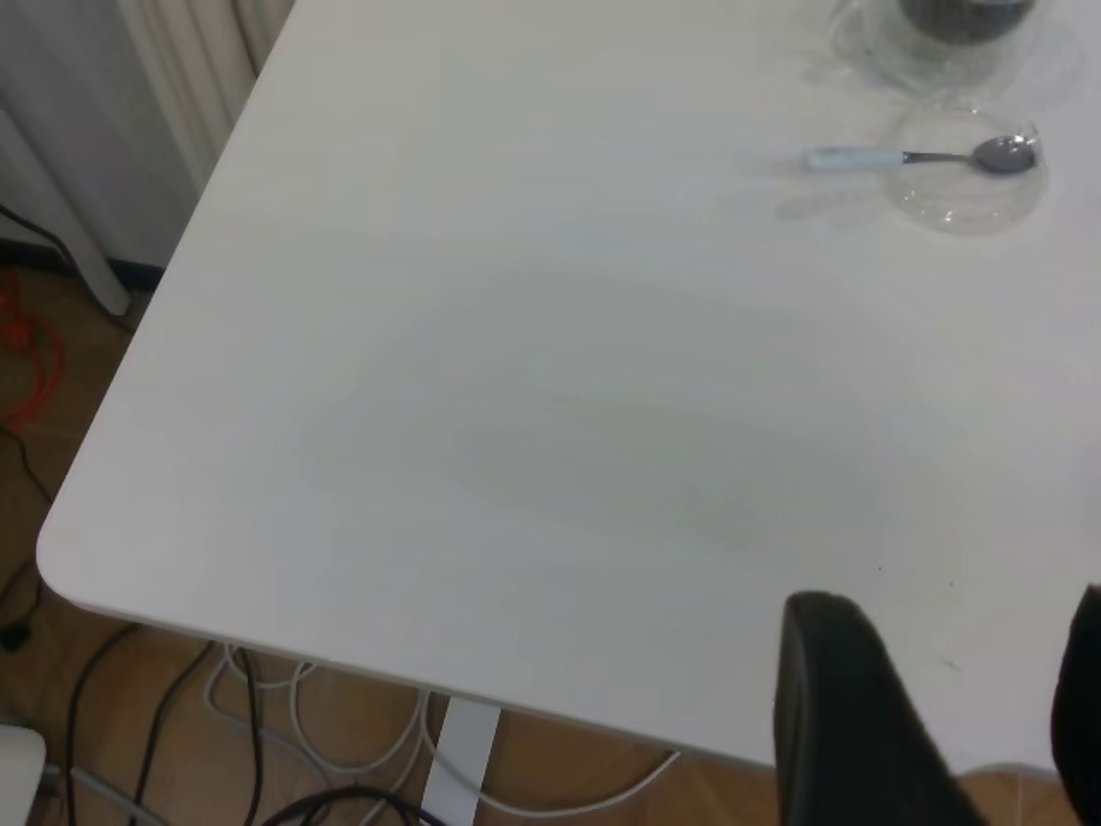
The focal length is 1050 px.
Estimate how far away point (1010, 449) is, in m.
0.507
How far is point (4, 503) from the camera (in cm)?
148.3
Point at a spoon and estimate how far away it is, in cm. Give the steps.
Location: (1003, 155)
Edge pixels: (804, 155), (1036, 155)
Size in the image = 1036 - 804 = 232 px
Physical size ≈ 12.4 cm
Depth = focal length × physical size / size in the image = 1050 × 12.4 / 232 = 56.1 cm
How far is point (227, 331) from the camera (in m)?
0.548
